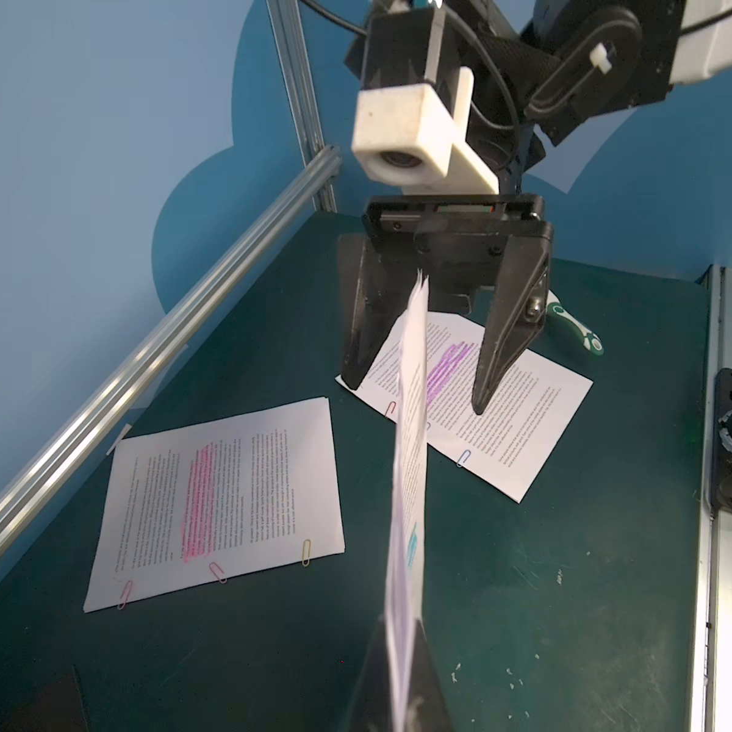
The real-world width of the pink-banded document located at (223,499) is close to 8.1 inches.
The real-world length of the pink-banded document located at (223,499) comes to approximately 11.4 inches.
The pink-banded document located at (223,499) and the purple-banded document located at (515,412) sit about 15.3 inches from each other.
